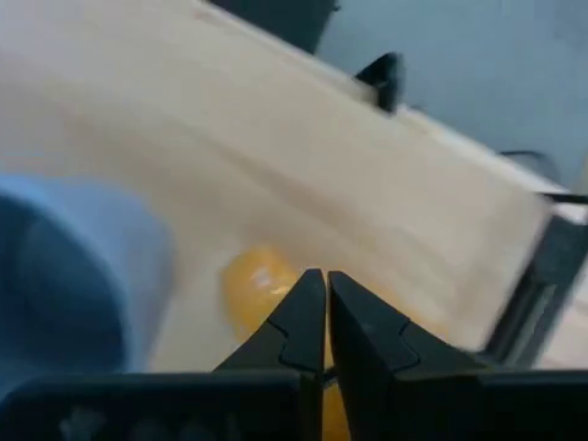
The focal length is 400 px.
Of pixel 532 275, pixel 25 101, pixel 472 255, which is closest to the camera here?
pixel 25 101

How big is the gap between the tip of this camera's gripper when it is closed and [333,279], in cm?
1.1

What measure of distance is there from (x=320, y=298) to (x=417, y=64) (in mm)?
1300

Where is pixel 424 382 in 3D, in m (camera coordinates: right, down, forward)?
(0.017, 0.022, 0.052)

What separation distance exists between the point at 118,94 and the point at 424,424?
185mm

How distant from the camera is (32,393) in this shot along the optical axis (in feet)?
0.113

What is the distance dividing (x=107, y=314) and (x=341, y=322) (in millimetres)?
147

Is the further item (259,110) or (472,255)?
(472,255)

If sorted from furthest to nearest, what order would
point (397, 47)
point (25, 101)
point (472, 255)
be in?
point (397, 47) > point (472, 255) > point (25, 101)

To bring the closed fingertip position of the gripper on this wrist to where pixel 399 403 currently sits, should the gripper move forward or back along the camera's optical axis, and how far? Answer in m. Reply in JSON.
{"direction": "back", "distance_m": 0.050}

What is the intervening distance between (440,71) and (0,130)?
1.289 m

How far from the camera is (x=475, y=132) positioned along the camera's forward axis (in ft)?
4.240

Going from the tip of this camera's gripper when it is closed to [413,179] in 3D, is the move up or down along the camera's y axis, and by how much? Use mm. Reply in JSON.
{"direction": "up", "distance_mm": 40}

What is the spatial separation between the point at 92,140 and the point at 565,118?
1.581 meters

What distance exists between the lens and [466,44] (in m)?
1.246

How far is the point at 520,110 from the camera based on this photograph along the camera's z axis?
1.311 m

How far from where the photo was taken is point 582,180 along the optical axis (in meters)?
1.397

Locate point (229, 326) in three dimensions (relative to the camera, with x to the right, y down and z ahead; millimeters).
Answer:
(-33, 54, 202)

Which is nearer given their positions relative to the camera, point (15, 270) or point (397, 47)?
point (15, 270)

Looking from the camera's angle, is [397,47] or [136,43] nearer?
[136,43]

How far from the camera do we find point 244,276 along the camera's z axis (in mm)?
200

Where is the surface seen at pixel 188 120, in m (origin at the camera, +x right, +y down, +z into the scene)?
(-0.050, -0.047, 0.188)

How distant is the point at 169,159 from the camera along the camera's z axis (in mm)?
189

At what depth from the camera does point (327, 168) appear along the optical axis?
0.656 feet

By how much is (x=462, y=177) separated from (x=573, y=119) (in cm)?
147.7

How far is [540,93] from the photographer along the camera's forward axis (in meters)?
1.317

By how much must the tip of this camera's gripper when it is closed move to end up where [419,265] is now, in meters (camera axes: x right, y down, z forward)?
(0.056, 0.005, 0.103)
